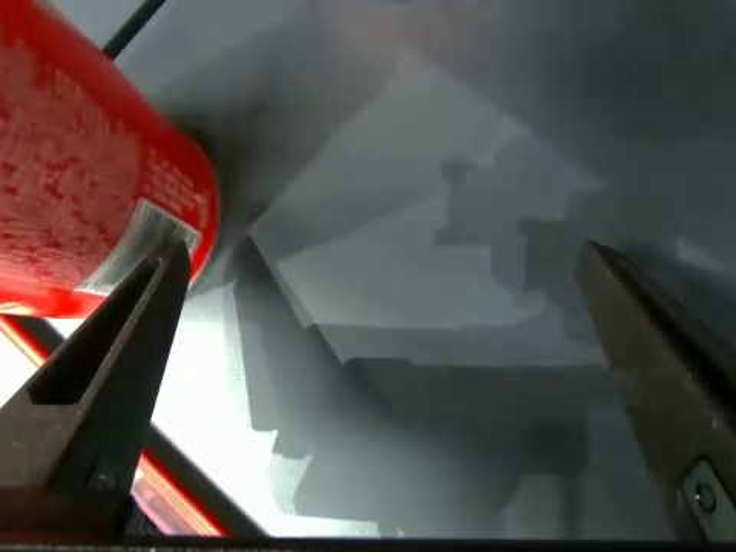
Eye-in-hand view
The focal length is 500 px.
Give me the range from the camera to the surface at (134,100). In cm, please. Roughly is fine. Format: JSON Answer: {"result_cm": 11}
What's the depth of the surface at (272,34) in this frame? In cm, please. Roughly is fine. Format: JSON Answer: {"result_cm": 16}
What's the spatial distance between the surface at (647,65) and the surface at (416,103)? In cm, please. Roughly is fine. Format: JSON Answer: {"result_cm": 7}
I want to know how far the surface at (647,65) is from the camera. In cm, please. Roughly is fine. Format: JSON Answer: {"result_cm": 15}
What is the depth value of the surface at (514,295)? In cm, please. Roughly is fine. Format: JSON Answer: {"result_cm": 15}
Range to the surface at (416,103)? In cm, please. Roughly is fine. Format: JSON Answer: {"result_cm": 16}
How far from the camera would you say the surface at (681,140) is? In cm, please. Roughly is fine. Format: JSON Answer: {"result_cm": 15}
